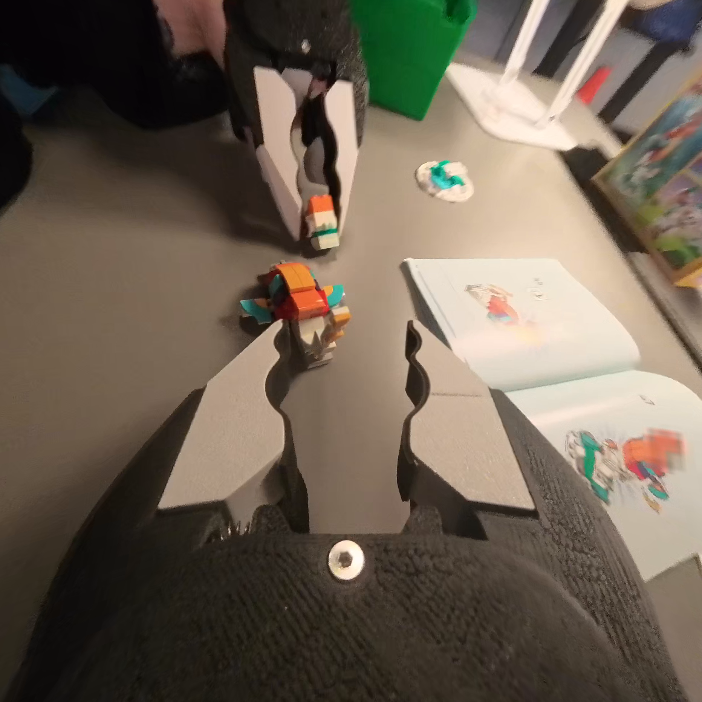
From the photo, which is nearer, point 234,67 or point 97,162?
point 234,67

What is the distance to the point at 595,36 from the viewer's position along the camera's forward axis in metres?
0.377

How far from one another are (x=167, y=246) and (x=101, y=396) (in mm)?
110

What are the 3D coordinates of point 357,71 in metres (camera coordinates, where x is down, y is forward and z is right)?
(-0.195, 0.212, 0.004)

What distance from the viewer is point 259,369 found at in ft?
0.328

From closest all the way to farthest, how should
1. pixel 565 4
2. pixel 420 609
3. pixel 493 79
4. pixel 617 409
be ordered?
pixel 420 609 < pixel 617 409 < pixel 493 79 < pixel 565 4

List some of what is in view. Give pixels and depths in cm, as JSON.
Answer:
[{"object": "green box", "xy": [410, 46], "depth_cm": 33.3}, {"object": "instruction booklet", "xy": [516, 320], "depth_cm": 23.9}, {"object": "grey table", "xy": [104, 301], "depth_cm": 17.8}]

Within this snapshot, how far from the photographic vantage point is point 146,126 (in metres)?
0.263

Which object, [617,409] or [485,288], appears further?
[485,288]

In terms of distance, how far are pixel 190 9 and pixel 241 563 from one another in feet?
1.068

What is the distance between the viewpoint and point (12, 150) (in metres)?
0.206

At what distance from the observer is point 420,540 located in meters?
0.053

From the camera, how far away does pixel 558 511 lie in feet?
0.200

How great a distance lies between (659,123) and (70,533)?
63.3cm

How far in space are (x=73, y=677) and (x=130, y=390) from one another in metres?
0.144

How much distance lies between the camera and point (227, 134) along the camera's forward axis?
287 millimetres

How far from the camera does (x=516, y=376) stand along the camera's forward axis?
21.2 cm

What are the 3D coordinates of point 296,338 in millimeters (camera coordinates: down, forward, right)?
(-8, 191, -35)
